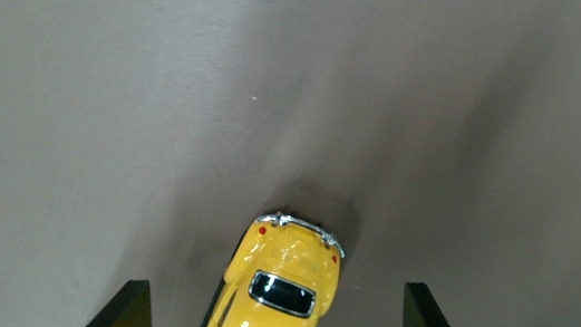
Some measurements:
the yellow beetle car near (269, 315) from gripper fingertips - 1.2 cm
